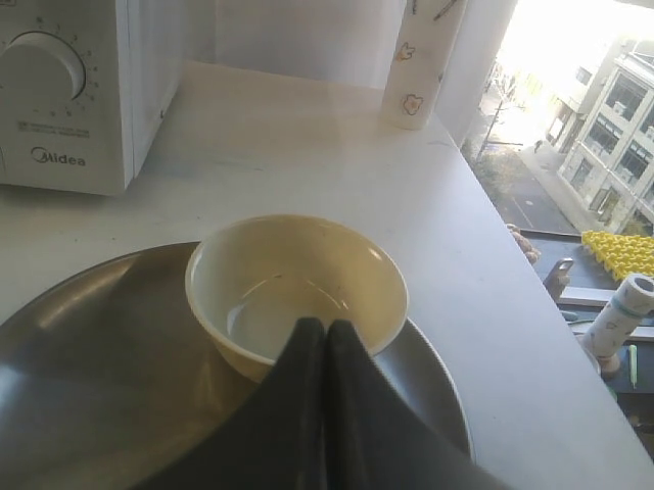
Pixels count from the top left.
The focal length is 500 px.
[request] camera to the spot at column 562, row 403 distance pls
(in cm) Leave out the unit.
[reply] 32.4
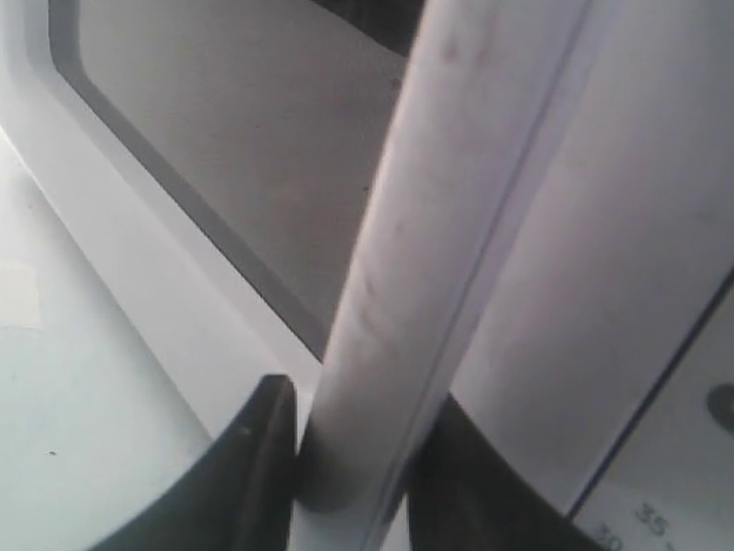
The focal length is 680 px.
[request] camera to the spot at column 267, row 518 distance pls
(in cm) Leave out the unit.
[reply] 8.9
